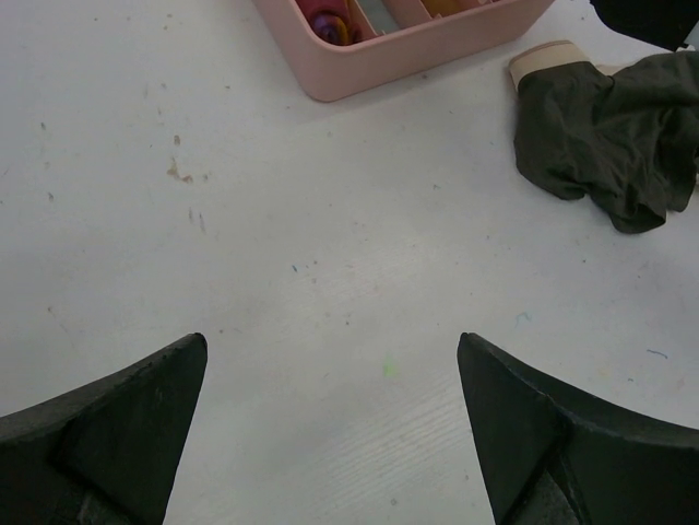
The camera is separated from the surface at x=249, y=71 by 15.7 inches.
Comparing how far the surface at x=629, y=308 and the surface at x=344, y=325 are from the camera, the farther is the surface at x=629, y=308.
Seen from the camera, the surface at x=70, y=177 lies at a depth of 13.4 inches.
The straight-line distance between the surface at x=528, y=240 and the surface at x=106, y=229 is 14.9 inches.
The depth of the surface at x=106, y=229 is 13.2 inches.
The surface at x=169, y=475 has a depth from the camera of 4.6 inches.
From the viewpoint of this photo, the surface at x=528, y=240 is 16.6 inches away.
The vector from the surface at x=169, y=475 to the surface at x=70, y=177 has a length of 12.3 inches.
